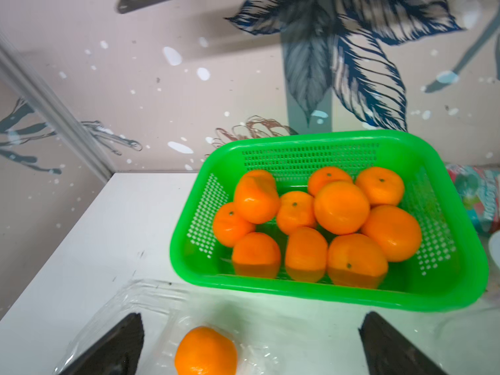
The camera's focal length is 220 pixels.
After a horizontal flip of this photo, the orange located at (206, 355) would be on which side of the gripper: right or left? right
Moving the green basket located at (438, 281) away from the photo's centre by pushing: which side is the pusher on, left or right? left
